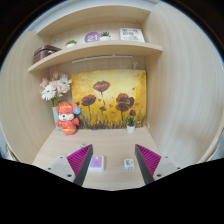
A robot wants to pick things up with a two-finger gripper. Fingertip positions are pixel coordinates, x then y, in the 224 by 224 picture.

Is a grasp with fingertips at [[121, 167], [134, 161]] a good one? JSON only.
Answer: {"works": true}

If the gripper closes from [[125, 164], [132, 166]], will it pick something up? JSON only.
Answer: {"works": false, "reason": "too_narrow"}

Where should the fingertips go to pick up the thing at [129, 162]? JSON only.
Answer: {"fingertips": [[122, 165], [135, 164]]}

